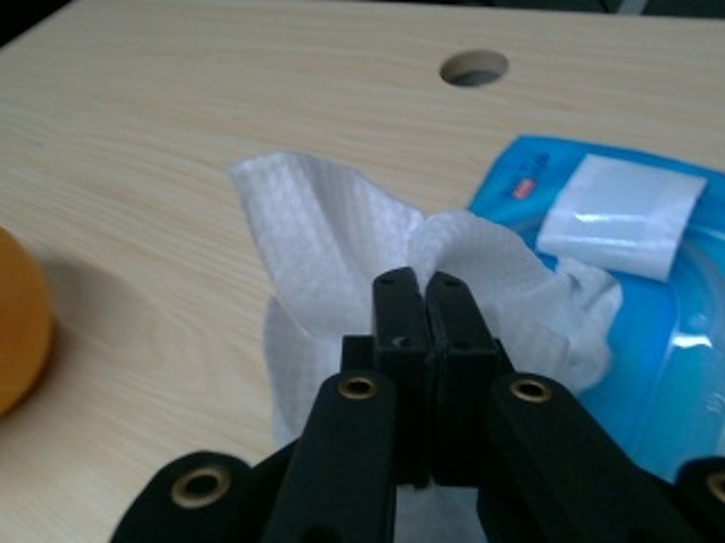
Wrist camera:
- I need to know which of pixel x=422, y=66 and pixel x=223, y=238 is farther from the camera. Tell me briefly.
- Pixel x=422, y=66 sits farther back.
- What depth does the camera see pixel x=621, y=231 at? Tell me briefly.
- 0.151 m from the camera.
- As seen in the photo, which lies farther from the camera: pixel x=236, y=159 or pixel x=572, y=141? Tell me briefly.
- Pixel x=236, y=159 sits farther back.
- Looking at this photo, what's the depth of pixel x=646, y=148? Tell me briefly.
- It's about 0.277 m away.
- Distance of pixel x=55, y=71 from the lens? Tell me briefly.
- It's 0.507 m away.
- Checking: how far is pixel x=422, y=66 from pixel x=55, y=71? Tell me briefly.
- The distance is about 0.389 m.
